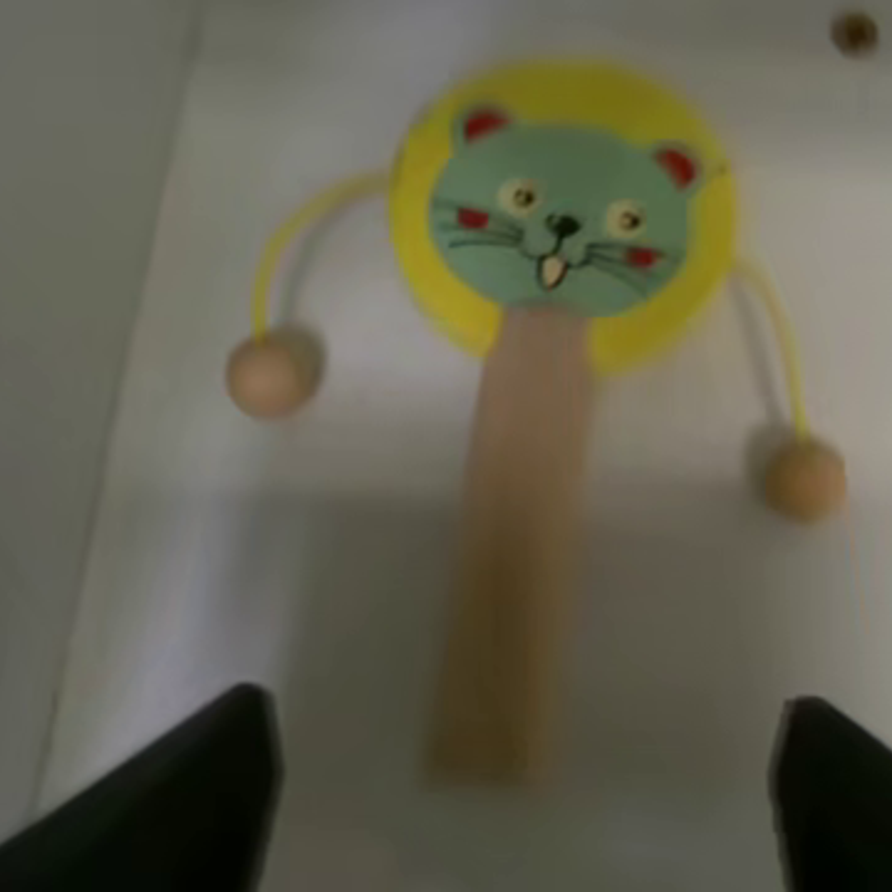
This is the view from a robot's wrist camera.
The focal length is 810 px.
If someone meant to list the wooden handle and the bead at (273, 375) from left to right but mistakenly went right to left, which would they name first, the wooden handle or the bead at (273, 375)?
the wooden handle

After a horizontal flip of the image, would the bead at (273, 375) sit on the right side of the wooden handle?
yes

